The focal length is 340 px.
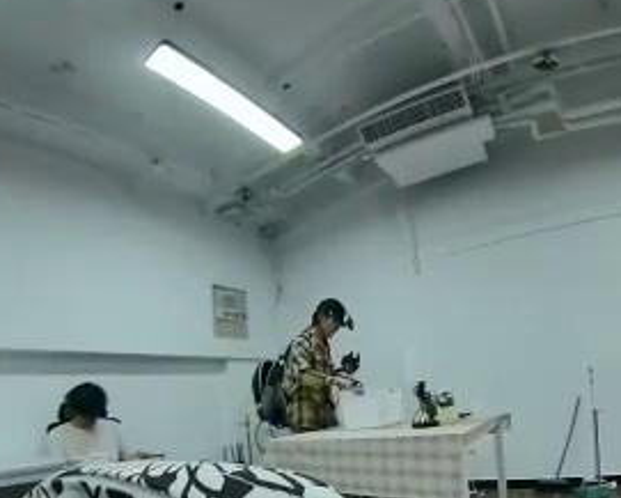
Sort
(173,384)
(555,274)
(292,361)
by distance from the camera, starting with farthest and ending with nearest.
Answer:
(173,384) → (555,274) → (292,361)

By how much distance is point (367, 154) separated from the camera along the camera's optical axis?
3275 millimetres

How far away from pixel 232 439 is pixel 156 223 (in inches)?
86.21

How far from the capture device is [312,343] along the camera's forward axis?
2.075m

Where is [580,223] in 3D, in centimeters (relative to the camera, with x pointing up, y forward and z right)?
(36.4, 237.7, 214.5)

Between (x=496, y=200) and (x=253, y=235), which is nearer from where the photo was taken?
(x=496, y=200)

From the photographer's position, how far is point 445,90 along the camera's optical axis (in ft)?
8.163

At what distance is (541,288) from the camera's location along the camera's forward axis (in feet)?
7.914

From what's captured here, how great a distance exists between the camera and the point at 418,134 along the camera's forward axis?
2.807m

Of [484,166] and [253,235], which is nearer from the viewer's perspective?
[484,166]

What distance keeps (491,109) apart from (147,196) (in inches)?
118.99

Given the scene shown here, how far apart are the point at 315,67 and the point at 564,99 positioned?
6.823 ft

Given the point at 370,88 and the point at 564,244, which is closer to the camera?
the point at 564,244

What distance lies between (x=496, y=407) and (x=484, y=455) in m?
0.435

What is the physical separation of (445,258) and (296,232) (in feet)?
6.216

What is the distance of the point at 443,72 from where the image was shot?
112.96 inches

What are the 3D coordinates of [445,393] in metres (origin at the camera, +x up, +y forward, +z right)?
(-0.669, 1.454, 0.648)

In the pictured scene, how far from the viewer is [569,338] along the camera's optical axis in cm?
213.5

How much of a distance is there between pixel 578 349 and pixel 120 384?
144.27 inches

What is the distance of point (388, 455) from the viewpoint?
1.103m

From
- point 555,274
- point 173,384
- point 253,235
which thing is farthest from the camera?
point 253,235

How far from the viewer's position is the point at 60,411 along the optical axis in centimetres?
195.7

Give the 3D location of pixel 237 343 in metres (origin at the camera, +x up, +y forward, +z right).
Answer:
(-0.937, 3.515, -0.784)
